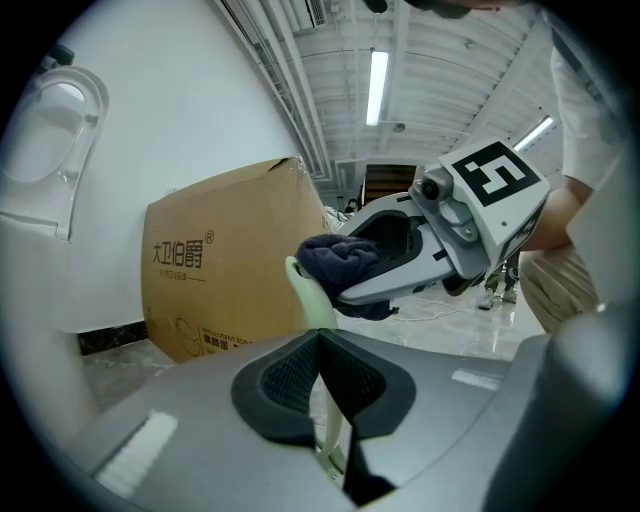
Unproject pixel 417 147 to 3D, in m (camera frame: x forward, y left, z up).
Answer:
(2.464, -2.056, 2.276)

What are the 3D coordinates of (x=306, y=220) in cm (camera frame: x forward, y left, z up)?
(33.8, 3.1, 7.9)

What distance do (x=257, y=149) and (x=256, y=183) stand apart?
1.470m

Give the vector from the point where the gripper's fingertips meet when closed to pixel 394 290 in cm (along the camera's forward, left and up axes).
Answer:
(-0.1, -5.0, 2.6)

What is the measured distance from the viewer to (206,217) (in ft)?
1.096

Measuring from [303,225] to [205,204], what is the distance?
0.281 m

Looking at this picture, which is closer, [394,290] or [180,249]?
[394,290]

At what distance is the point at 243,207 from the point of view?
12.41 inches

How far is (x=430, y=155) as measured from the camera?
2.466 metres

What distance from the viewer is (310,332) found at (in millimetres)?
105

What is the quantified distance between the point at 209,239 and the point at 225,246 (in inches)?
2.37

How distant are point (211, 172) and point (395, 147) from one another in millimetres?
3394

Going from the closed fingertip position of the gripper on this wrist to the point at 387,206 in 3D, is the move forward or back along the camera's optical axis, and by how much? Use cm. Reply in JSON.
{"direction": "forward", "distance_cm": 3.4}

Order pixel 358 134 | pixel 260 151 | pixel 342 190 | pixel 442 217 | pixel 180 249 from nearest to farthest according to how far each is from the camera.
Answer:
pixel 442 217 < pixel 180 249 < pixel 260 151 < pixel 358 134 < pixel 342 190

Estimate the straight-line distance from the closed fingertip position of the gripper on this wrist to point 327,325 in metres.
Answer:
0.013

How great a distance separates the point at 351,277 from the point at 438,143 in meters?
3.906

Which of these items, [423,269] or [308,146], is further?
[308,146]

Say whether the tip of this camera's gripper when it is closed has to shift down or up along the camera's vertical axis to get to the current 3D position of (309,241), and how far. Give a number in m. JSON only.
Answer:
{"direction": "up", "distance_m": 0.064}

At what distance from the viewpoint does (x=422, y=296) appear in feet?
5.247

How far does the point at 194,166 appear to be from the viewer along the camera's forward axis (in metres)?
0.695

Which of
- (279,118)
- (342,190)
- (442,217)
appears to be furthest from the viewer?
(342,190)

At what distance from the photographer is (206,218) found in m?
0.334

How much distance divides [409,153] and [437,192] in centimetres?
373.7

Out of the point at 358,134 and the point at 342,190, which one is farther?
the point at 342,190

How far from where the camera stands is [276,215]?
0.304m

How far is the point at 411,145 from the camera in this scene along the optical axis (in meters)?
2.479

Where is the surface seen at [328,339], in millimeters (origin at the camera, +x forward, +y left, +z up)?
(95, -6, -58)
